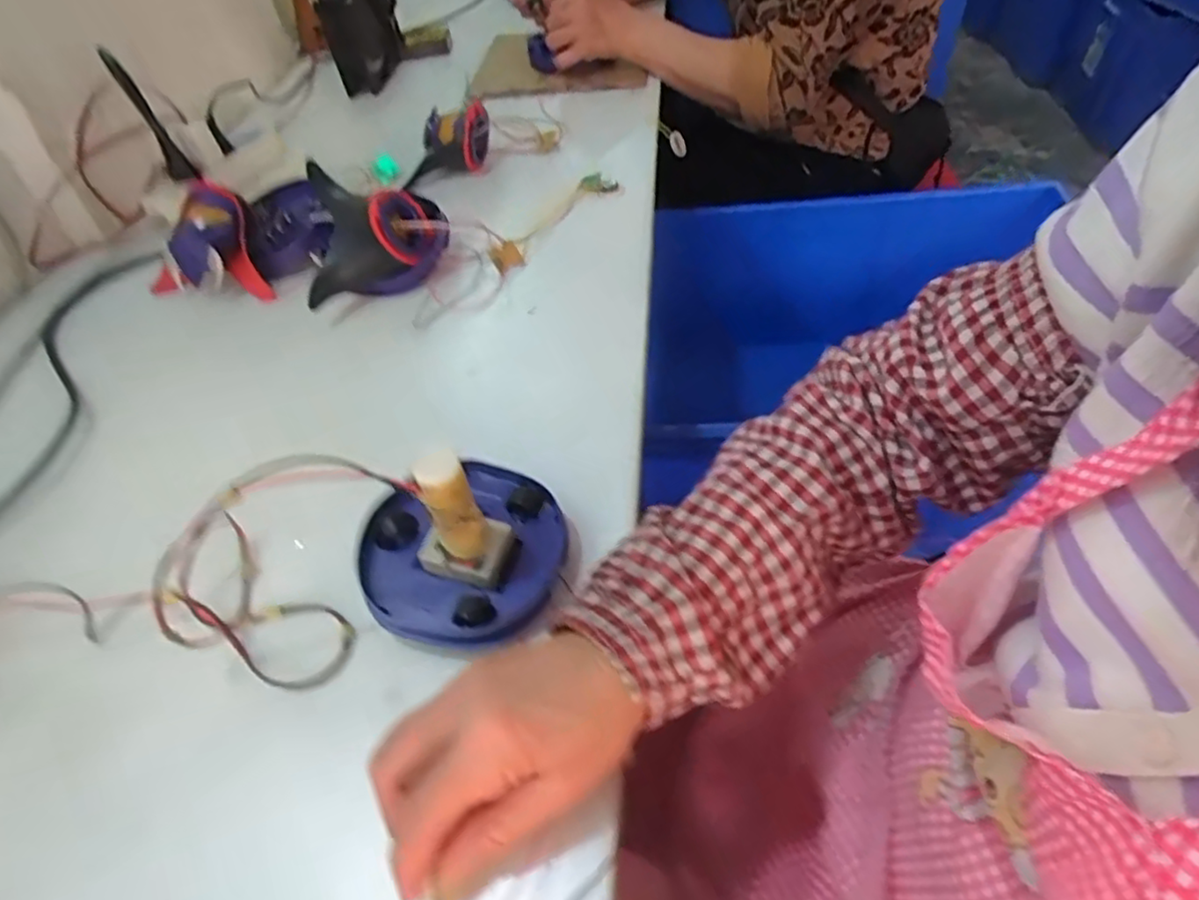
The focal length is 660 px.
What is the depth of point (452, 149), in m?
0.654
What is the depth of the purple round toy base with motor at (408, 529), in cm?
34.1
